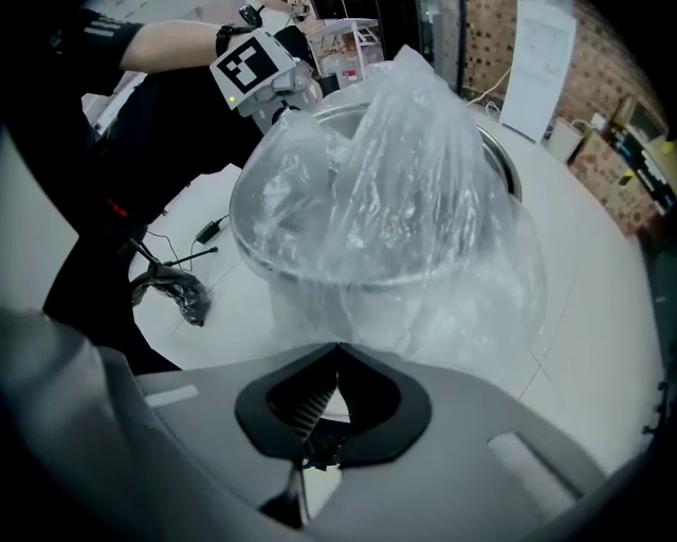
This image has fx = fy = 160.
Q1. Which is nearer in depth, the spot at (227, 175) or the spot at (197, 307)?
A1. the spot at (197, 307)

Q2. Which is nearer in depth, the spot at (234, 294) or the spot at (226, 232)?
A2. the spot at (234, 294)

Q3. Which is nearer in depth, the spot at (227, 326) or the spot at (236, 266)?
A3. the spot at (227, 326)

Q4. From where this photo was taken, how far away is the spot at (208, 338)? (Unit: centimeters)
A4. 42.1 centimetres

